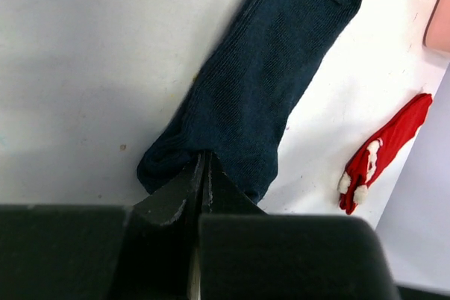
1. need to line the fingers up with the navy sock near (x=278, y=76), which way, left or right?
right
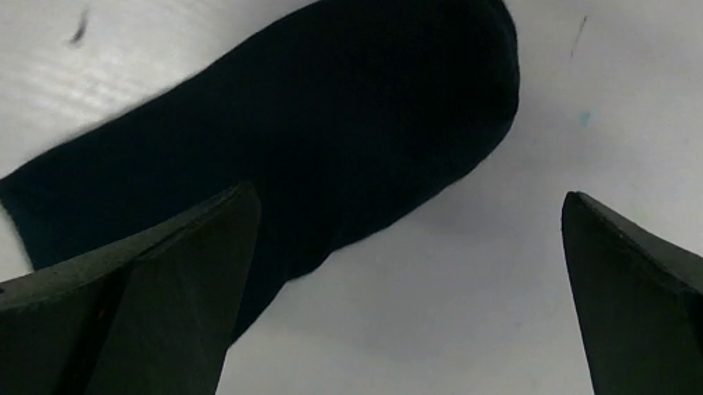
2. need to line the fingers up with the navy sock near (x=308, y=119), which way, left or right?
left
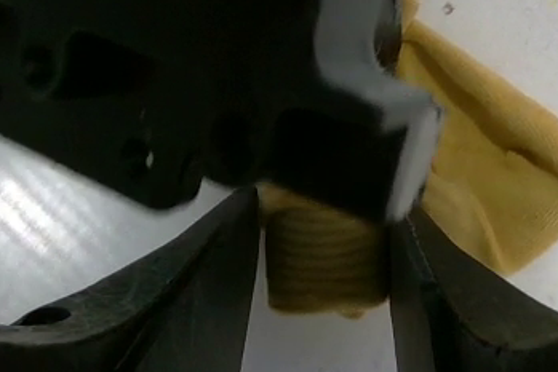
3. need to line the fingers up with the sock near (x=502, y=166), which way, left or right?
right
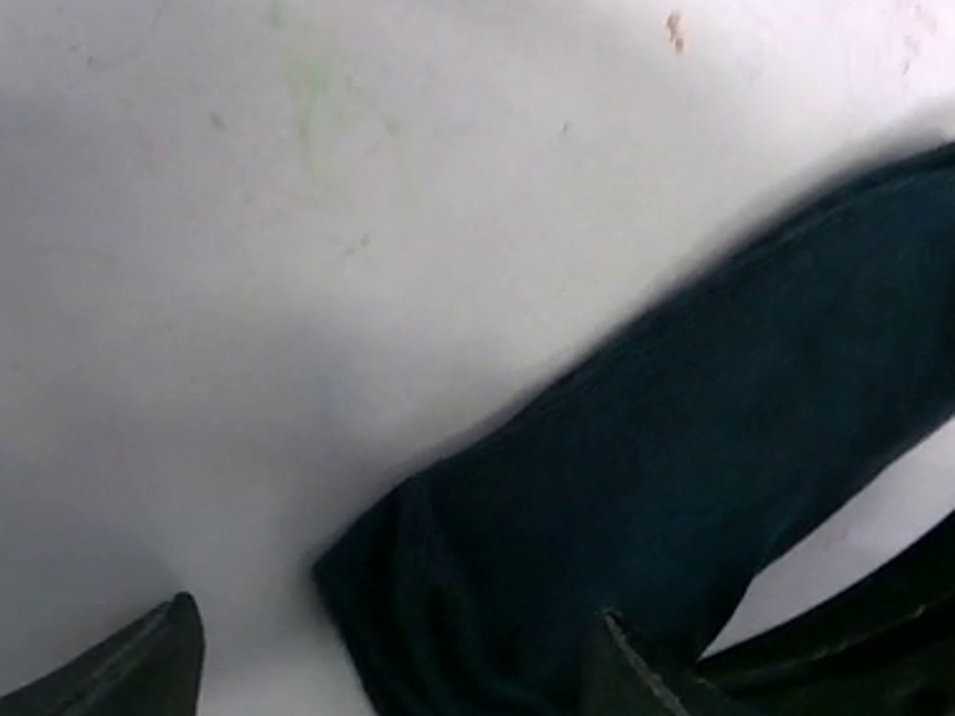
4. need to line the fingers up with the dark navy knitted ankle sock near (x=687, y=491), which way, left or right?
right
